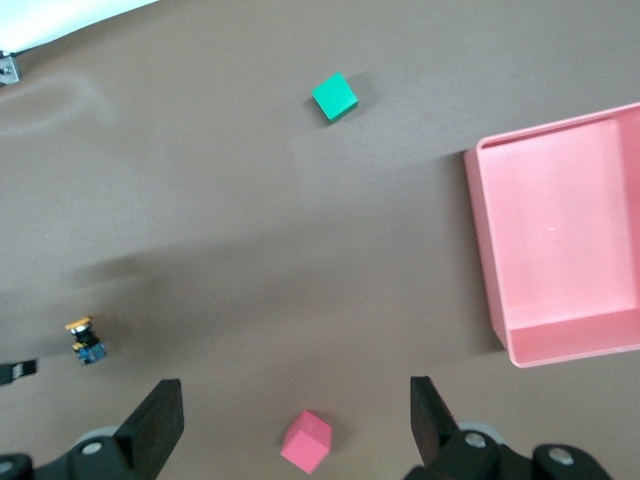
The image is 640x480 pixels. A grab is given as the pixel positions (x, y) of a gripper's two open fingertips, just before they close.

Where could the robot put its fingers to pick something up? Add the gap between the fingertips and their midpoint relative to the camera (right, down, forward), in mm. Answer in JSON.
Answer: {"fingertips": [[316, 113], [355, 86]], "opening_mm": 70, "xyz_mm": [20, -212, 579]}

